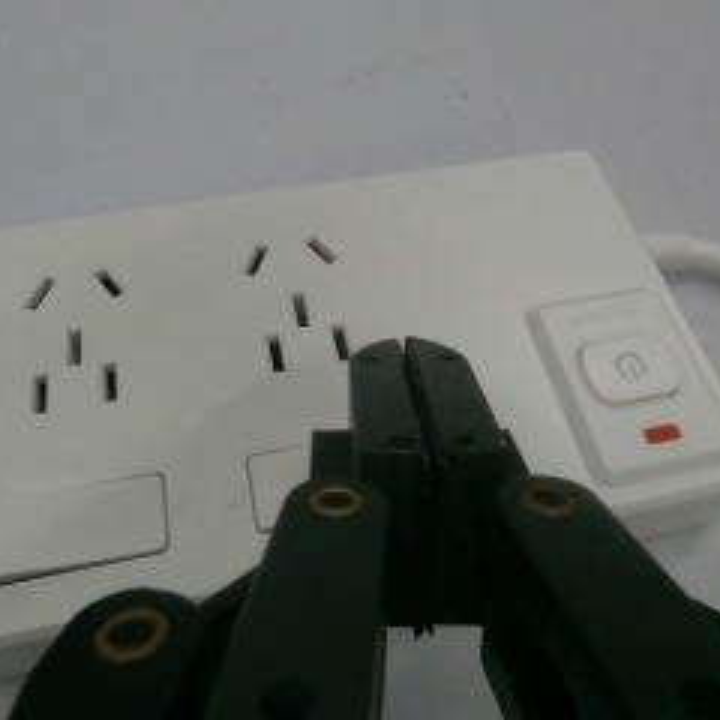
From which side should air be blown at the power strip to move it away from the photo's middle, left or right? Right
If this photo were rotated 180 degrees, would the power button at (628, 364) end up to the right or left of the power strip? Left
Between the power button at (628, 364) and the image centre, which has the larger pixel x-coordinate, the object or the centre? The object
